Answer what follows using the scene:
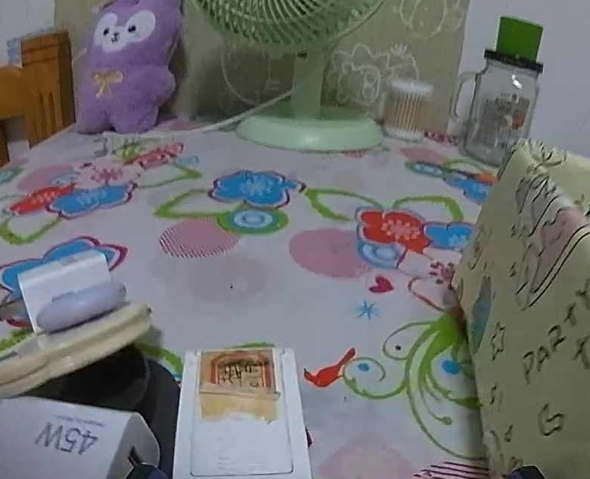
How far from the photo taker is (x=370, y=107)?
0.637 m

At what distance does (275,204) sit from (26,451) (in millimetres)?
262

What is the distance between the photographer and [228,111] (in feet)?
2.134

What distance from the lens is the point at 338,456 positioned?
0.502 feet

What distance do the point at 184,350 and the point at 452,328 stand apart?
135mm

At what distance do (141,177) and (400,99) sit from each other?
1.078ft

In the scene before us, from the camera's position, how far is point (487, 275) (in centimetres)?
18.9

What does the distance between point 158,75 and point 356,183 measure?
31.0cm

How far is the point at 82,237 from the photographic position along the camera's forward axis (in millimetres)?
300

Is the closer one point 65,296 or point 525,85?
point 65,296

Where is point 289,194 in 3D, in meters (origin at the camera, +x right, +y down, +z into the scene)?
(-0.005, -0.037, 0.373)

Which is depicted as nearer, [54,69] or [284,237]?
[284,237]

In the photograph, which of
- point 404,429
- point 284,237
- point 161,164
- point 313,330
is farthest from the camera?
point 161,164

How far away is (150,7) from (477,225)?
0.517 meters

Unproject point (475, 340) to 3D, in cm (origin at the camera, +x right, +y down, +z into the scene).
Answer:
(7.9, 4.2, 18.7)

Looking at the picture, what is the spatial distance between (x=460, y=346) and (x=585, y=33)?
0.609 m

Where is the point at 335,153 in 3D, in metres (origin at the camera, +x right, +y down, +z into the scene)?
(0.041, -0.092, 0.483)

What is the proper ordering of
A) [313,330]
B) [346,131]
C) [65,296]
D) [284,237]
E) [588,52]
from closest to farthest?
[65,296], [313,330], [284,237], [346,131], [588,52]

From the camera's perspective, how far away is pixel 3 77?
584mm

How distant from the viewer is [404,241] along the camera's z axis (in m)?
0.311

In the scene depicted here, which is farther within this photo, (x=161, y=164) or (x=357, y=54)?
(x=357, y=54)

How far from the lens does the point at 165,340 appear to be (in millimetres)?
208

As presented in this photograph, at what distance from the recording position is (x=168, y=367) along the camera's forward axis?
191 mm
